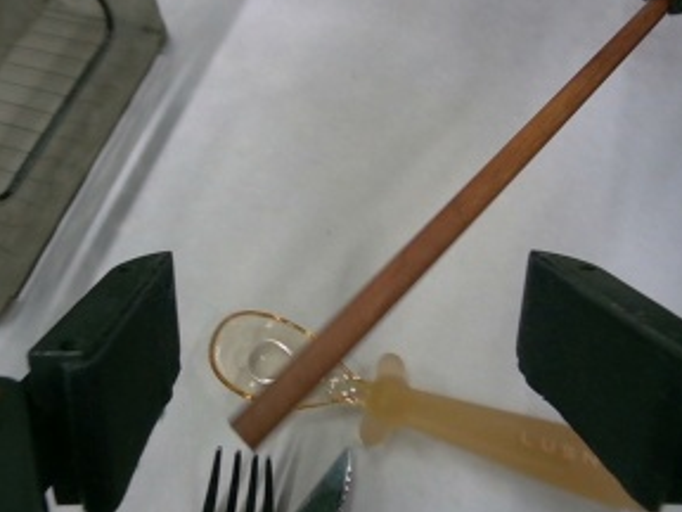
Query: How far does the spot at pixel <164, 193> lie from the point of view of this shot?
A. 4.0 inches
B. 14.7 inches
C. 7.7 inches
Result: C.
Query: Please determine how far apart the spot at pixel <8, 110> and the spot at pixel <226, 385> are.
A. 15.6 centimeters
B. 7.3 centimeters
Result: A.
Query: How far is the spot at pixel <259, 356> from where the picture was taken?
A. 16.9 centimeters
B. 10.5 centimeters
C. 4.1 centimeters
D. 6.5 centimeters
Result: A.
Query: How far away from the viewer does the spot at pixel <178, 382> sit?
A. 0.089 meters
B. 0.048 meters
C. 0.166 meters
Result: C.
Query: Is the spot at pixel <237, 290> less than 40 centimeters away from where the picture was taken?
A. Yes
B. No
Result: A.
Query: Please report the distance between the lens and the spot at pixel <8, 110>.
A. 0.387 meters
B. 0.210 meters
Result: B.
